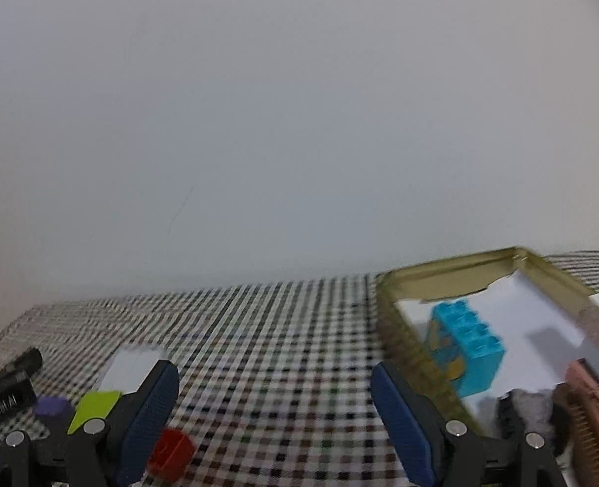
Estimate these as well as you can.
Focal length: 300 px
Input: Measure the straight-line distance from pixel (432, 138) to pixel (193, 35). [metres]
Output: I get 0.316 m.
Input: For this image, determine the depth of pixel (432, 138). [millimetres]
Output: About 327 mm.
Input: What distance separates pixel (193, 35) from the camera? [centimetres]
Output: Roughly 29.8 cm from the viewpoint.
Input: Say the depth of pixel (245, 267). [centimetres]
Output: The depth is 39.7 cm.
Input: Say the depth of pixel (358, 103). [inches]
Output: Looks like 12.6 in.
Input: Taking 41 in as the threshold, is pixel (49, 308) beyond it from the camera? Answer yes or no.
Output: no
